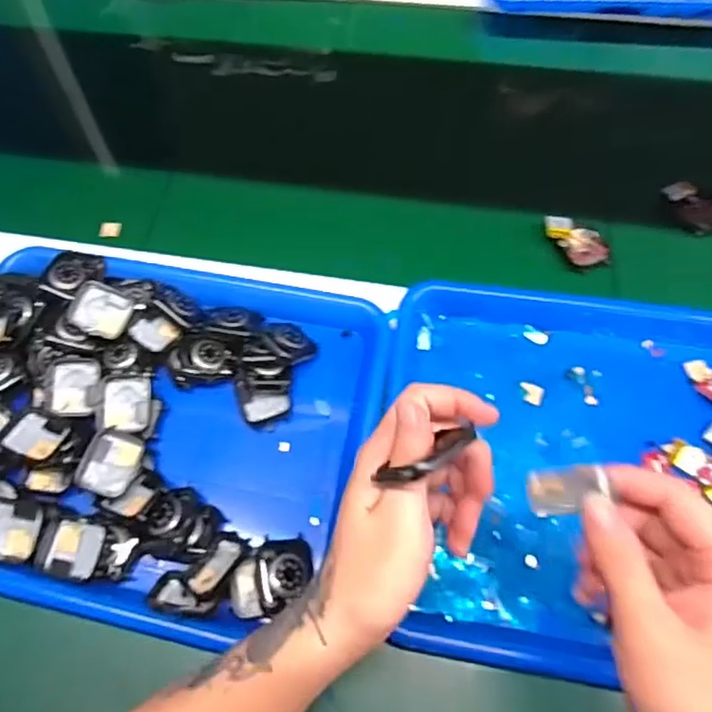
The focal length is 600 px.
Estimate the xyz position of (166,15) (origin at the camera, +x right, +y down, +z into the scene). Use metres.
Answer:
(-0.258, -0.461, 0.752)

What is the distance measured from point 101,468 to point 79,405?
0.056 m

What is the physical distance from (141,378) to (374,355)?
17.5 cm

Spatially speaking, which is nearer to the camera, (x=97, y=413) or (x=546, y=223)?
(x=97, y=413)

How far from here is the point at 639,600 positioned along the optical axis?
282 mm

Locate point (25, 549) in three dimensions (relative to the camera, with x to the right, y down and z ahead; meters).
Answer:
(-0.217, 0.124, 0.399)

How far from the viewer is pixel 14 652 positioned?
1.643 feet

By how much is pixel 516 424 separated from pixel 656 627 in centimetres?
18.6

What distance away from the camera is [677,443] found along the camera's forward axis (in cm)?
44.4

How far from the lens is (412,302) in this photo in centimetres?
46.5

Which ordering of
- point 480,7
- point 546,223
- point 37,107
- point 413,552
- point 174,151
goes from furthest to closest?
1. point 174,151
2. point 37,107
3. point 480,7
4. point 546,223
5. point 413,552

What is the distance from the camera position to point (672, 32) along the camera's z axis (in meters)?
0.642

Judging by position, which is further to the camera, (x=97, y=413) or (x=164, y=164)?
(x=164, y=164)

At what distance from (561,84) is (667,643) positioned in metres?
1.060

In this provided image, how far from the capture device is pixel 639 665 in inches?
10.99

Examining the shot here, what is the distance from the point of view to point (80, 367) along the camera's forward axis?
0.444 metres

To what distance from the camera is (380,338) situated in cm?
45.7

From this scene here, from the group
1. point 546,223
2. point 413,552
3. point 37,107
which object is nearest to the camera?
point 413,552

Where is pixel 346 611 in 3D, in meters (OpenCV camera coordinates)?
(-0.006, 0.114, 0.291)

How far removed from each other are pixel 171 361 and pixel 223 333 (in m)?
0.044

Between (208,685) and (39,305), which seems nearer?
(208,685)

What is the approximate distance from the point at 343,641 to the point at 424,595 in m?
0.121

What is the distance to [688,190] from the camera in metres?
0.528
